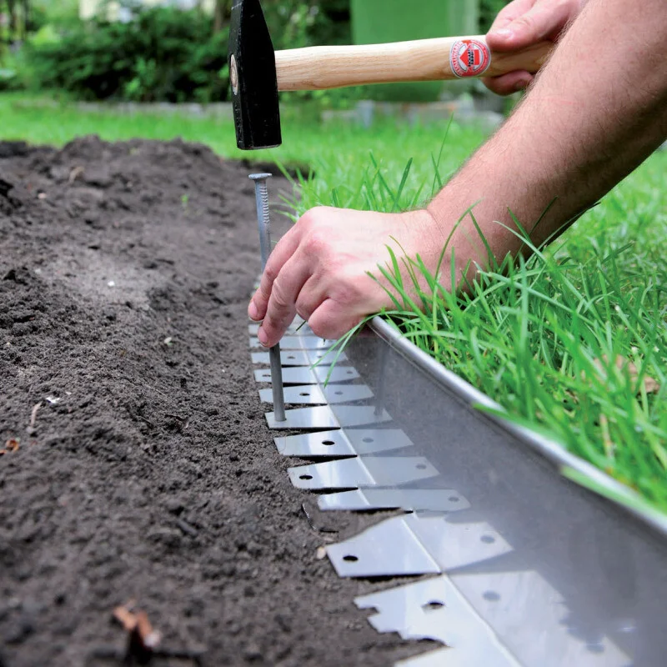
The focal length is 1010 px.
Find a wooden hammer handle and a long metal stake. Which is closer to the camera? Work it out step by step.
Wooden hammer handle: pixel (400, 63), depth ≈ 87.0 cm
Long metal stake: pixel (265, 253), depth ≈ 78.8 cm
Depths: 78.8 < 87.0
Answer: long metal stake
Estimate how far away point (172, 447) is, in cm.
71.7
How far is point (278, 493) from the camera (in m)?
0.70
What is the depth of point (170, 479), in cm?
67.2
